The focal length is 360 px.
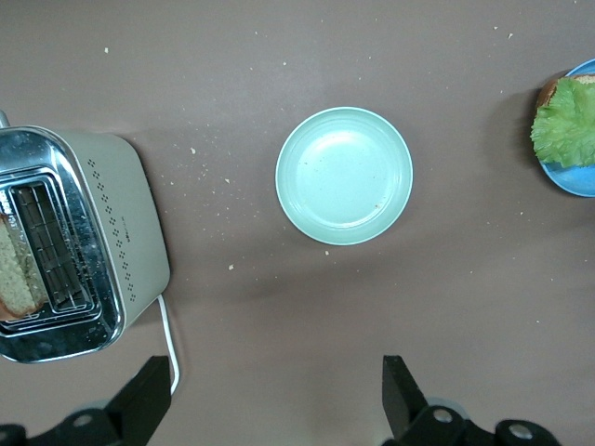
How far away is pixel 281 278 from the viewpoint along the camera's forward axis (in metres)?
0.57

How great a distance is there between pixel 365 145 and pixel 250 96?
181 mm

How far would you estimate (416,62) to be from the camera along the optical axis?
20.22 inches

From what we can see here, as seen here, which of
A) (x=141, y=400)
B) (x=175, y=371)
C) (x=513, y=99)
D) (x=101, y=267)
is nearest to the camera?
(x=141, y=400)

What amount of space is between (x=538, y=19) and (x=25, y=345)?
0.77 metres

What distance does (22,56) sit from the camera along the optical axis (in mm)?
495

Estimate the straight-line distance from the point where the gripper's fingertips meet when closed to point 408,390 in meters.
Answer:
0.07

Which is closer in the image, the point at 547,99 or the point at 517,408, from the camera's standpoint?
the point at 547,99

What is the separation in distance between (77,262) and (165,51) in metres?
0.31

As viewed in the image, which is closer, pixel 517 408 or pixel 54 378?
pixel 54 378

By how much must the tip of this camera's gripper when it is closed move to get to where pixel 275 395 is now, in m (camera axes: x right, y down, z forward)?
(-0.032, 0.226, 0.448)

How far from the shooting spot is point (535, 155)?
545mm

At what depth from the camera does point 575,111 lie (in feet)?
1.54

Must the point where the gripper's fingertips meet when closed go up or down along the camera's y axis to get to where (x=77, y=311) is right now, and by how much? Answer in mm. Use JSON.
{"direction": "down", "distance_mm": 29}

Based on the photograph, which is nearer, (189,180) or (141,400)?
(141,400)

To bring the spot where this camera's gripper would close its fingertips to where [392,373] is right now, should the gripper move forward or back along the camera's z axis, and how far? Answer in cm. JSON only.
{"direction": "back", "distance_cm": 3.1}

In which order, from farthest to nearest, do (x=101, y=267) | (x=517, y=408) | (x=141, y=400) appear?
(x=517, y=408) > (x=101, y=267) > (x=141, y=400)

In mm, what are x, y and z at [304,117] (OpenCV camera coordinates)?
(6, -159, 524)

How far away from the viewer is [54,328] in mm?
384

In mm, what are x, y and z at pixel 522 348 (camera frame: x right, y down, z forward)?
(378, 209, 610)

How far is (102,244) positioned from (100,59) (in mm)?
292

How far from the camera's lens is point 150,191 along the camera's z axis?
0.53m

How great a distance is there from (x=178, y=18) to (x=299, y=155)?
0.824 feet

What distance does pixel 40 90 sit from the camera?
505 mm

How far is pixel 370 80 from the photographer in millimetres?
517

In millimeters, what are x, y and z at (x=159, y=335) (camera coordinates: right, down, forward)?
(-230, 178, 584)

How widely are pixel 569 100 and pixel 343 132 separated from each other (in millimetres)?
297
